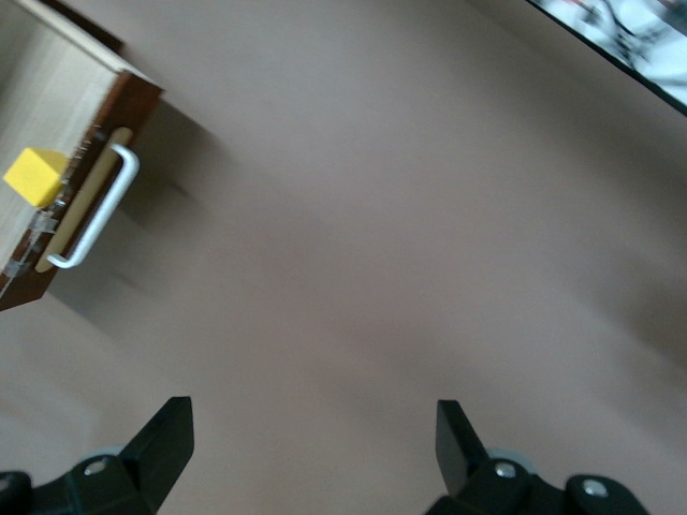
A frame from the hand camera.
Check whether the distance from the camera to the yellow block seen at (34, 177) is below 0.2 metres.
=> nope
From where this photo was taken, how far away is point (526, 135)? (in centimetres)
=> 56.1 centimetres
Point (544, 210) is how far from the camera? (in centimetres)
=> 56.9 centimetres
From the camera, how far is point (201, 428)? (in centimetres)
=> 65.7 centimetres
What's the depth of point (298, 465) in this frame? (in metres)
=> 0.646 metres
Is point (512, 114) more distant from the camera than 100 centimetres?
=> nope
